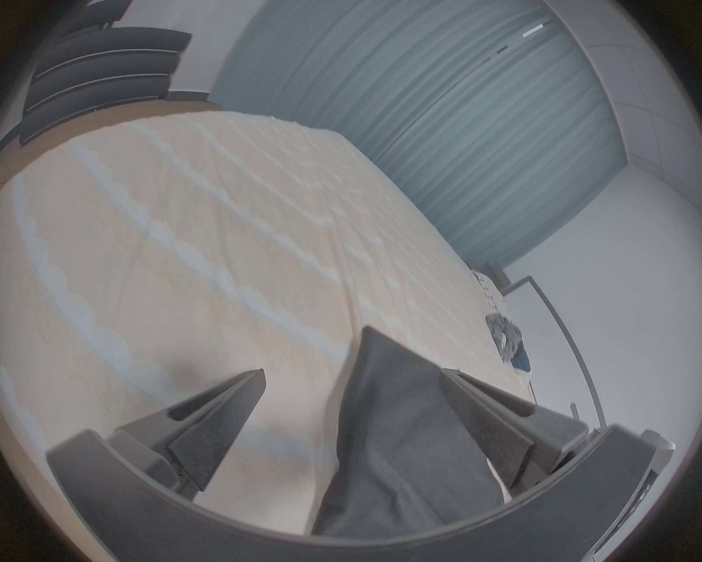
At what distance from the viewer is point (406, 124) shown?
3.706 ft

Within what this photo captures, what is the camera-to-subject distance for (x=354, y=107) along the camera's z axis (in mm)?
1101

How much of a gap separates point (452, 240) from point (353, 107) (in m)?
1.434

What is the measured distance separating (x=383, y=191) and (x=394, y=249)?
17.00 inches

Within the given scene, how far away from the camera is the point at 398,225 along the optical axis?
52.1cm

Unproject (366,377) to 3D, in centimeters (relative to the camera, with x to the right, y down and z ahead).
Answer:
(1.3, 7.5, 13.9)

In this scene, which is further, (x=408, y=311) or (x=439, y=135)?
(x=439, y=135)

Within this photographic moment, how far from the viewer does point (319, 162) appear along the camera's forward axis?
0.396 m

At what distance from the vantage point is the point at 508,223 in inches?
56.63

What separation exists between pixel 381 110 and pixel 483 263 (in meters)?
1.740

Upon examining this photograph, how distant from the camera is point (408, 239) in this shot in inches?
19.70

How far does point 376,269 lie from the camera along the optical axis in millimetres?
274

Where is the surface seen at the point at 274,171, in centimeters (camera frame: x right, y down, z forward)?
(-10.6, -15.6, 23.6)

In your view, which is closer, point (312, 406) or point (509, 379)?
point (312, 406)

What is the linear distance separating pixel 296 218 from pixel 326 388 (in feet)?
0.578

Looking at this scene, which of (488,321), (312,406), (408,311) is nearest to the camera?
(312,406)

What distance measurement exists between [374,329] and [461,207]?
5.698ft

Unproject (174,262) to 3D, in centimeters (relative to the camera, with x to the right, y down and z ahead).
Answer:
(-11.3, -1.2, 9.6)

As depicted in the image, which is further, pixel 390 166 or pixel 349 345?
pixel 390 166

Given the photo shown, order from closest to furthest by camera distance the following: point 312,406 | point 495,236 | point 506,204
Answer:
point 312,406
point 506,204
point 495,236

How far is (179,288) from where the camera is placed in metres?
0.092

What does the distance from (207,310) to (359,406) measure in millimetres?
120

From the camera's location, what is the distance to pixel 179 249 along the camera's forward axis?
102mm
